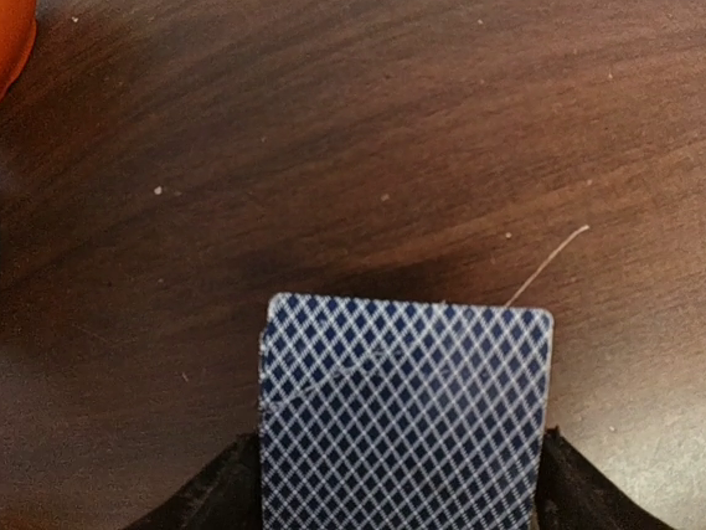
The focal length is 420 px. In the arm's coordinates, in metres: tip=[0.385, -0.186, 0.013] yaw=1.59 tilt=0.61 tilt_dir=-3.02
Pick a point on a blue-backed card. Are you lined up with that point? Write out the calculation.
Blue-backed card: at (405, 412)
Going straight down, the gripper lands at: (401, 457)
Offset right in the image ≈ 0.002 m
Offset up in the image ≈ 0.017 m
Image right, in the arm's axes = (cos(yaw), sin(yaw)) = (cos(1.59), sin(1.59)) = (-0.019, 1.000)
Image up, in the arm's axes = (-sin(yaw), cos(yaw)) = (-1.000, -0.019)
Move = offset right * image right + offset up * image up = 0.002 * (-0.019, 1.000) + 0.017 * (-1.000, -0.019) = (-0.017, 0.002) m
Goal = tip + move = (0.385, -0.186) + (-0.017, 0.002) = (0.368, -0.184) m
Distance to move = sqrt((-0.017)^2 + 0.002^2) = 0.017 m
Lined up (within 0.02 m)? 0.017 < 0.02, so yes
